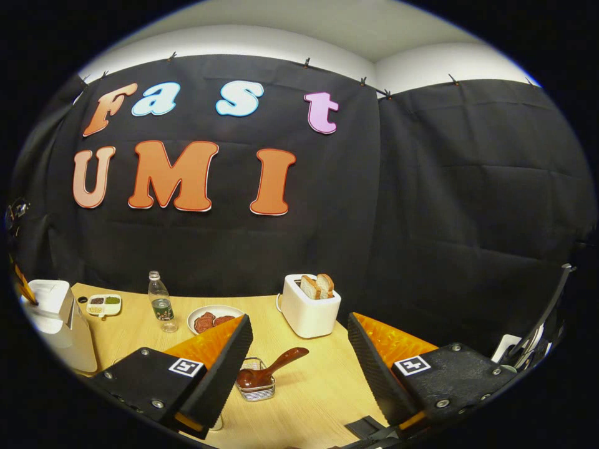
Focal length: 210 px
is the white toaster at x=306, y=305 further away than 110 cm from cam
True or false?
False.
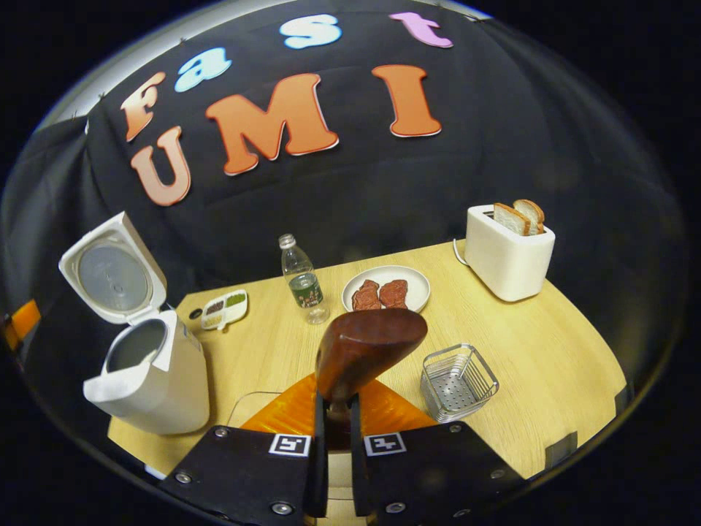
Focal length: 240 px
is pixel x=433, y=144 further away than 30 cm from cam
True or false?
True.
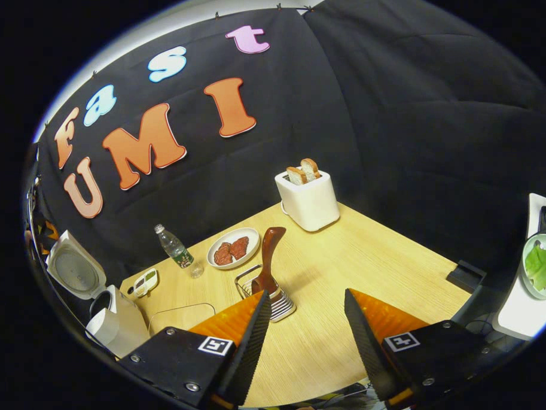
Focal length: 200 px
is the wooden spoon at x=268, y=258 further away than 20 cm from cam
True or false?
True.
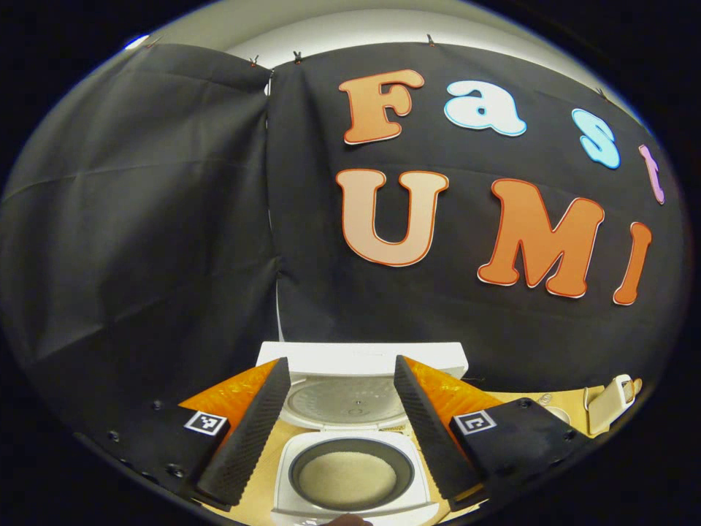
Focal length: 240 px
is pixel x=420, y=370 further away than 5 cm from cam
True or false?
True.
